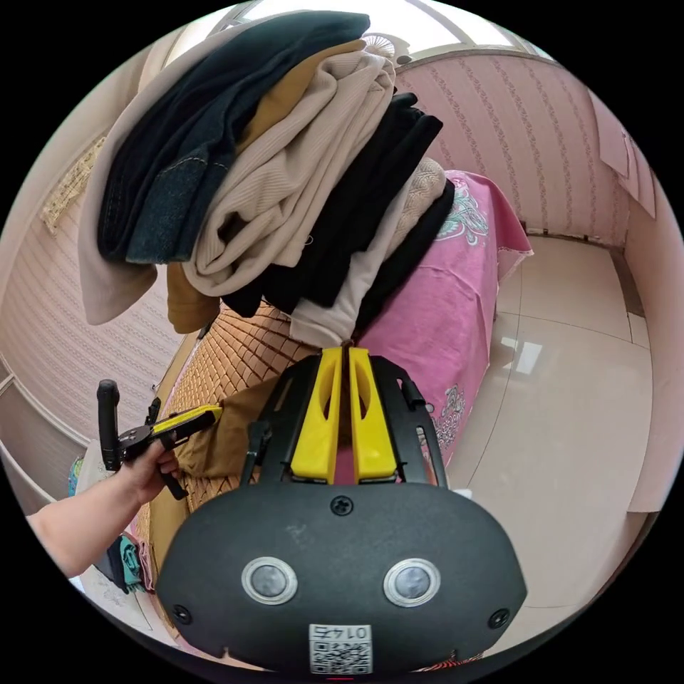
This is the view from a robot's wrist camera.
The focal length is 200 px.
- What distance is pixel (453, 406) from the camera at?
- 17.9 cm
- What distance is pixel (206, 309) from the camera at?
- 14.5 cm
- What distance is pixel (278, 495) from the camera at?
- 4.5 cm
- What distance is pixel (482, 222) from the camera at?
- 24.2 cm
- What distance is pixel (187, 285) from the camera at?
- 11.8 cm
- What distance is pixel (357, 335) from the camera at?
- 21.2 cm
